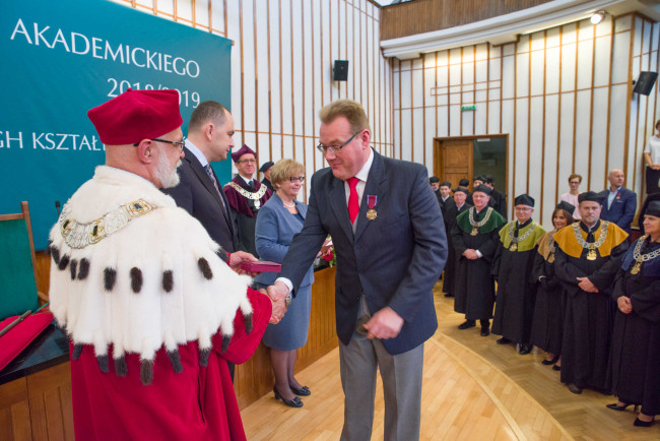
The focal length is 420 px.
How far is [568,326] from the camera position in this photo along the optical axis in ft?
11.7

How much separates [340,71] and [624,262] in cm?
590

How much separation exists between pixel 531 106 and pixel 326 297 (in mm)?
7017

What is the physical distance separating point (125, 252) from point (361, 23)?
28.8 ft

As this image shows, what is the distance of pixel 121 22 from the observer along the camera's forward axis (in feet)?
13.6

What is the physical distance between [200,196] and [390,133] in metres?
8.64

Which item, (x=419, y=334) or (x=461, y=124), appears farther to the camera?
(x=461, y=124)

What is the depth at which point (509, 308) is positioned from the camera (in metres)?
4.33

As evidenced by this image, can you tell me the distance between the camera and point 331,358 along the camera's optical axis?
3578 mm

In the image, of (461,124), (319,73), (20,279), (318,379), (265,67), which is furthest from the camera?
(461,124)

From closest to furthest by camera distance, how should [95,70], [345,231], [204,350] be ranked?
[204,350] → [345,231] → [95,70]

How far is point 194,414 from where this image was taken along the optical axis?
112 centimetres

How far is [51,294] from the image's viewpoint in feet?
3.86

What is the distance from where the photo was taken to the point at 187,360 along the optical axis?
43.4 inches

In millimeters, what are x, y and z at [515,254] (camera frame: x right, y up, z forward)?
(1881, -345, 4262)

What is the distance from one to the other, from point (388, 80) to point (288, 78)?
11.9 feet

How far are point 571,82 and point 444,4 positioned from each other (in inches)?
116

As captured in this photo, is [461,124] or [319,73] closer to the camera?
[319,73]

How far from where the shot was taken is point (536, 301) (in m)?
4.03

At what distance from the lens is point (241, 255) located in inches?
73.9

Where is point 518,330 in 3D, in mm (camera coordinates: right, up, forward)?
(1898, -1110, 4230)

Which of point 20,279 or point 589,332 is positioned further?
point 589,332

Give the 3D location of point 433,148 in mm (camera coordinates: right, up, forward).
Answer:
(2360, 1639, 9617)
